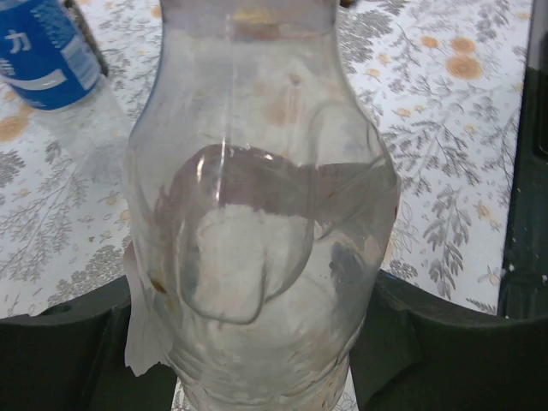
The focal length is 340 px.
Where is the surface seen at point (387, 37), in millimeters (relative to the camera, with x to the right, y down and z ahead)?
(153, -217, 422)

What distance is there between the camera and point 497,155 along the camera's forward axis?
32.8cm

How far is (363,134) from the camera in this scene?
347mm

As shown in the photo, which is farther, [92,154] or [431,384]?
[92,154]

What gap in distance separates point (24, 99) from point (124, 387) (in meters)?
0.254

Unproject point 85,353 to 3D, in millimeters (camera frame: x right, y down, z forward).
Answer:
(-35, 28, 64)

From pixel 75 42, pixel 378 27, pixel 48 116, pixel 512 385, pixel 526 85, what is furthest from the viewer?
pixel 378 27

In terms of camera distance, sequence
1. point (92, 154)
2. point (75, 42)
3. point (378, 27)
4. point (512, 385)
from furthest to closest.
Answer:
point (378, 27) → point (92, 154) → point (75, 42) → point (512, 385)

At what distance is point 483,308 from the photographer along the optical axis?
259 millimetres

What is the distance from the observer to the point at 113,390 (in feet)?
0.240

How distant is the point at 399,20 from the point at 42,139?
0.463 meters

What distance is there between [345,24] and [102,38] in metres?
0.330

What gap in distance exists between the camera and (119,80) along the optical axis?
1.344 feet

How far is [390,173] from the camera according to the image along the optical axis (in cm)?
32.3

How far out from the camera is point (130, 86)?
0.403 metres

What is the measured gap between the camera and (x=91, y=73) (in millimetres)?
254

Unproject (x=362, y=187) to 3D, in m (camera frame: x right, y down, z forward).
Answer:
(0.090, -0.020, 0.318)

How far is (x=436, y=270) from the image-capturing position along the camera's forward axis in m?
0.276

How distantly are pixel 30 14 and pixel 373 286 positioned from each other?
25.2 centimetres

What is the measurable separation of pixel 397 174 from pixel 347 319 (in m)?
0.259

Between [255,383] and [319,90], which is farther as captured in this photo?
[319,90]

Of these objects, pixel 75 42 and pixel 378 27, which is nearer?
pixel 75 42

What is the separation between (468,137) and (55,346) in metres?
0.385
